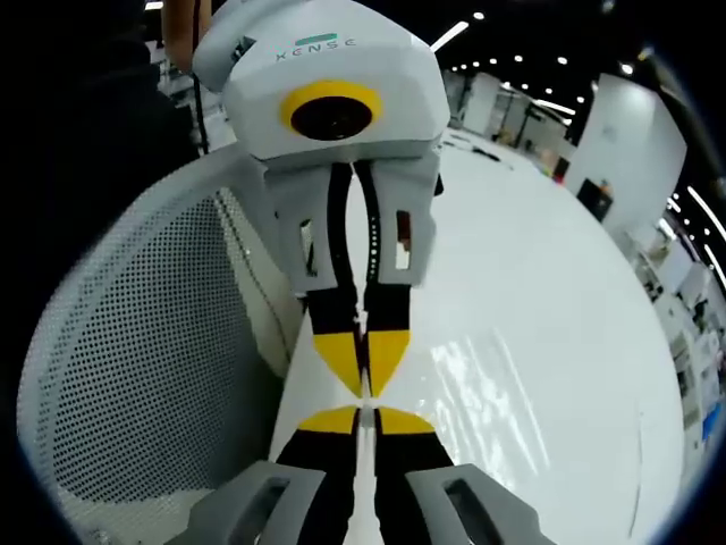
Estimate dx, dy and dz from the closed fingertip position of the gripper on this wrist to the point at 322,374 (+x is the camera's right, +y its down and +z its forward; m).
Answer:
(-0.047, 0.017, 0.069)

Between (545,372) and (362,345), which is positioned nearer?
(362,345)

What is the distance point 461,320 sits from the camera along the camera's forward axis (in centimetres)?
25.1

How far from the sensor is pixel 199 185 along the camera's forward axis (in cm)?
14.9

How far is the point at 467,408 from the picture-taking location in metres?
0.187

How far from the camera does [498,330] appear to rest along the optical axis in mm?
247

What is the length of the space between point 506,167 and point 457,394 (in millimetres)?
1010

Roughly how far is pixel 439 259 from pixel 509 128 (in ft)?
18.604

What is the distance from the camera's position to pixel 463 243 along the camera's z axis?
1.142 ft

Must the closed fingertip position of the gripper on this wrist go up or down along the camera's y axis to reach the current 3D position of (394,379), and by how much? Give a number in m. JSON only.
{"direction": "down", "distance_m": 0.023}

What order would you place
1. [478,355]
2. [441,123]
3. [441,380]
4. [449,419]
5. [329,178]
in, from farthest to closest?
1. [478,355]
2. [441,380]
3. [449,419]
4. [329,178]
5. [441,123]

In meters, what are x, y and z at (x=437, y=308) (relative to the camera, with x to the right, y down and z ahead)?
(0.081, 0.020, 0.258)

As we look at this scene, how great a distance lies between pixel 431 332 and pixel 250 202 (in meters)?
0.223

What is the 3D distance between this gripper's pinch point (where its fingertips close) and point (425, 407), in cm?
8.5

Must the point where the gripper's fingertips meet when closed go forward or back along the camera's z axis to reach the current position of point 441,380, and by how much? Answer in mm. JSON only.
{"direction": "forward", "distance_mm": 76}

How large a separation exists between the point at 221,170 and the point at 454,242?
320 mm

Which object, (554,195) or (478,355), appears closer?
(478,355)

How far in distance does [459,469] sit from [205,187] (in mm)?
234

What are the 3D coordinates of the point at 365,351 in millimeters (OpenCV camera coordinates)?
(1, 33, 126)

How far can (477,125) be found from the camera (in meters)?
3.900

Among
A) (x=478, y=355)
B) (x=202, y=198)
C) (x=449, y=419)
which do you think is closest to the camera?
(x=202, y=198)

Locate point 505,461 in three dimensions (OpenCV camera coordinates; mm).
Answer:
(130, 158, 151)

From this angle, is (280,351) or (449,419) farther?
(280,351)

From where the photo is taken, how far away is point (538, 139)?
10.633 feet

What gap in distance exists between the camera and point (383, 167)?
0.096 m

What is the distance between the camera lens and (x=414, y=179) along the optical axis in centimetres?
9.6
